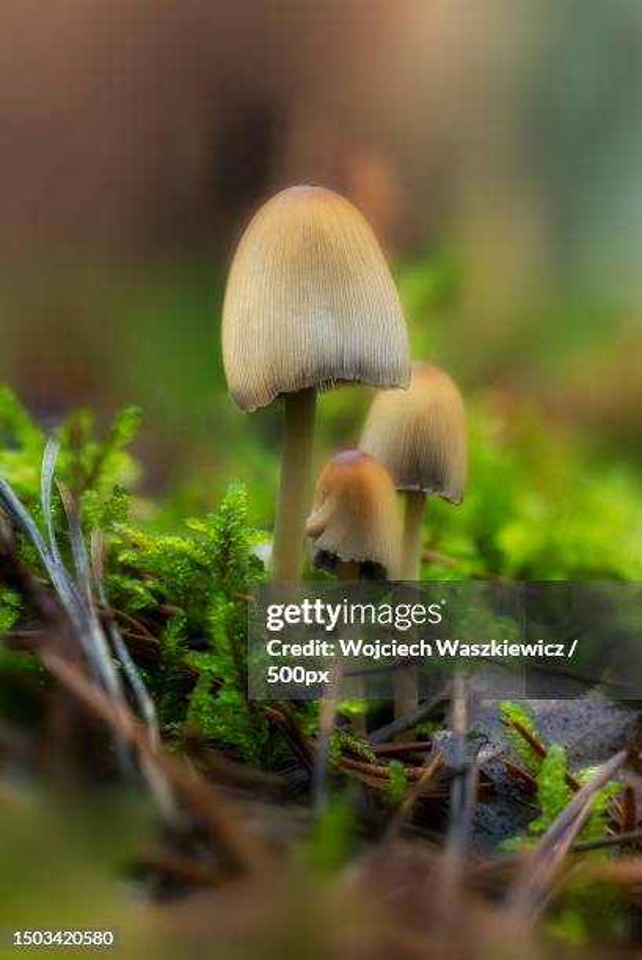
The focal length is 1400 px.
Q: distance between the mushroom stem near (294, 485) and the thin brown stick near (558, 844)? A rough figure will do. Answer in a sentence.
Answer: The real-world distance between the mushroom stem near (294, 485) and the thin brown stick near (558, 844) is approximately 2 inches.
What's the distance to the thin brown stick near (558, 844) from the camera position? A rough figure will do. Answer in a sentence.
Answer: The picture puts the thin brown stick near (558, 844) at a depth of 5 inches.
